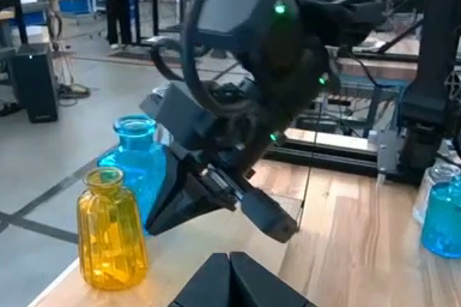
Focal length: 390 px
est. length of the amber vase: 11.8 cm
width of the amber vase in scene: 5.7 cm
